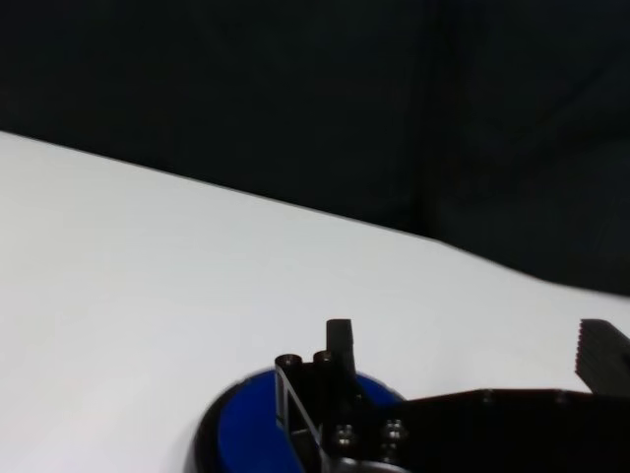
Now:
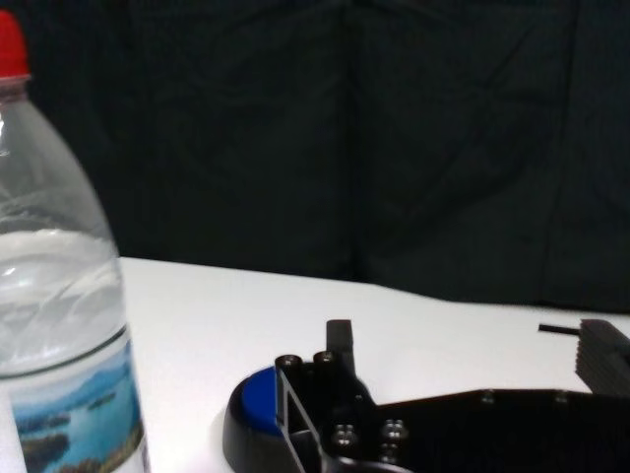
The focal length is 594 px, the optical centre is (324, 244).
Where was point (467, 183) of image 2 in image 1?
[609, 114]
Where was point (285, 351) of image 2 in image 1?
[307, 326]
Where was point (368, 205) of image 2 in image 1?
[450, 131]
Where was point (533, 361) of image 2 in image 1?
out of view
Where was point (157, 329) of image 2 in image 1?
[138, 266]
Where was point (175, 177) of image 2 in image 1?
[192, 61]
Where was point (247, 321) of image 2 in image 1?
[261, 271]
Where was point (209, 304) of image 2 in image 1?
[215, 238]
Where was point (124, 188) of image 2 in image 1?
[126, 69]
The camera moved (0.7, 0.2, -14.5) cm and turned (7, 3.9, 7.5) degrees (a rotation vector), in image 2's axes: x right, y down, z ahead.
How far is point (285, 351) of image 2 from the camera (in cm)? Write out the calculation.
Same point in image 1: (307, 326)
Lens distortion: small
Corrected for the turn = (307, 326) rotated by (-7, -3.9, -7.5) degrees = (282, 406)
Shift in y = 406 - 351 = 55 px
Pixels from centre = 406 - 244 = 162 px
Depth = (focal length * move down - pixels from centre * move ahead) / shift = (594 * 0.2 - 162 * (-14.5)) / 55 = (118.8 - (-2349)) / 55 = 2467.8 / 55 = 44.9 cm
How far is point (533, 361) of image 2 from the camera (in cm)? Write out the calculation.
Same point in image 1: out of view, so can't triangulate
Depth ~ 42.7 cm
